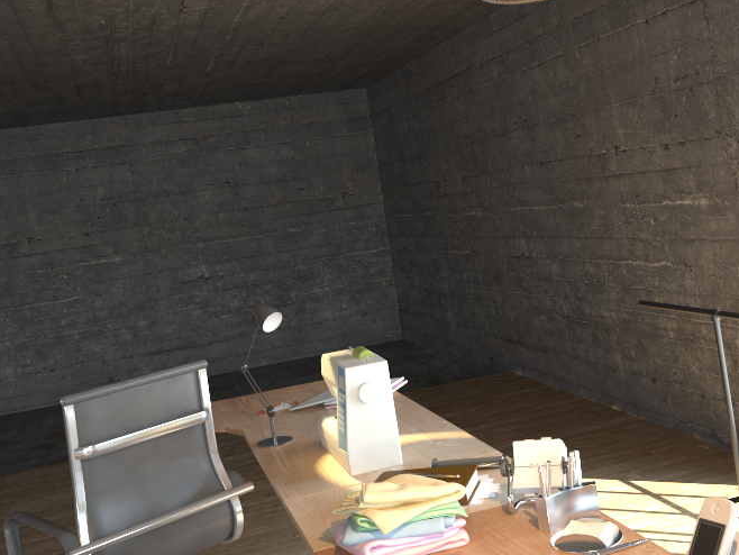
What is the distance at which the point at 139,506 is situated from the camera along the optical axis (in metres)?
2.79

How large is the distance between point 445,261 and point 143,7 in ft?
13.4

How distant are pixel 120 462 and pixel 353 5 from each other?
3534 millimetres

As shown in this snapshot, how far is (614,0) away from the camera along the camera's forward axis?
16.1 ft

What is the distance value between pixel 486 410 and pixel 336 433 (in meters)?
3.67

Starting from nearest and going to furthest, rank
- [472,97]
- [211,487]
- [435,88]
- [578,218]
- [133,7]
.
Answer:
[211,487] → [133,7] → [578,218] → [472,97] → [435,88]

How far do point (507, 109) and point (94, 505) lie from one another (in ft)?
14.8

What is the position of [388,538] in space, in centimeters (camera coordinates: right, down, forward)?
(4, 48, 190)

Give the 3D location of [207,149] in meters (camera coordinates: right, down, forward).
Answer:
(-1.58, -1.25, 9.68)

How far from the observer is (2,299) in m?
9.32

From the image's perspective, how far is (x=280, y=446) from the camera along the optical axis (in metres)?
2.93

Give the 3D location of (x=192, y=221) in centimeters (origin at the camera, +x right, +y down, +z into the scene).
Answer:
(-171, -55, 969)

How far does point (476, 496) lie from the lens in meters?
2.19

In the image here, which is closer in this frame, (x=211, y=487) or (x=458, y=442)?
(x=458, y=442)

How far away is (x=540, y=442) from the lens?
205 centimetres

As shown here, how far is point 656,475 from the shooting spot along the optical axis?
14.7ft

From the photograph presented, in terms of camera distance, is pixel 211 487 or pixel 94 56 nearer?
pixel 211 487

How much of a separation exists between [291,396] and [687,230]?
2.14m

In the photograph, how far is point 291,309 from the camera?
9950mm

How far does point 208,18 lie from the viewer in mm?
5419

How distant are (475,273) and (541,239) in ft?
4.61

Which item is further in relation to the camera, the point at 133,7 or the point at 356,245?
the point at 356,245

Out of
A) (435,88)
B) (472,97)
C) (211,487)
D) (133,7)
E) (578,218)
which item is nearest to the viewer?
(211,487)
